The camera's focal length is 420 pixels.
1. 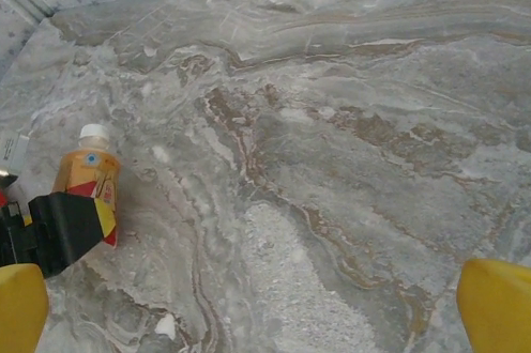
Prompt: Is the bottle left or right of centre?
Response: left

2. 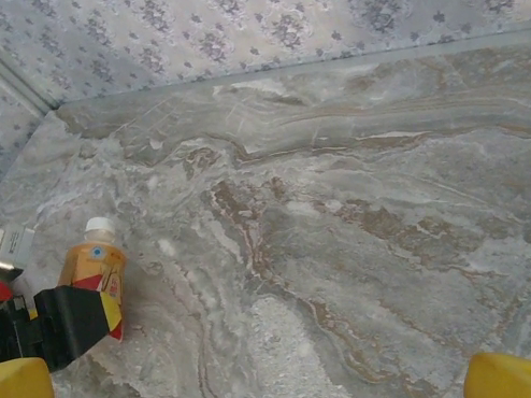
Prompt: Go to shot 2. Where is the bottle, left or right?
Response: left

